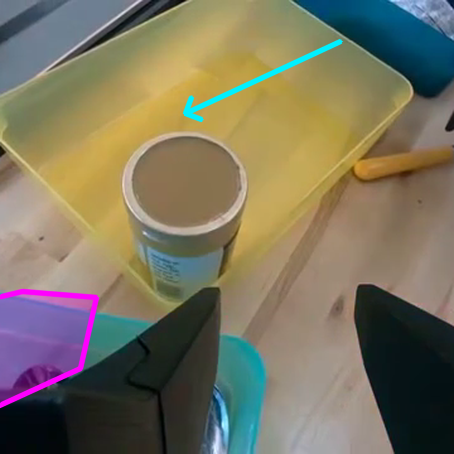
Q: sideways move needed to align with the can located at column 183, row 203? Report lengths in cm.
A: Left: 4.2 centimetres.
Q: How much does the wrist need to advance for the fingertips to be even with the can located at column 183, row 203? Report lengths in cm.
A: ~8.4 centimetres.
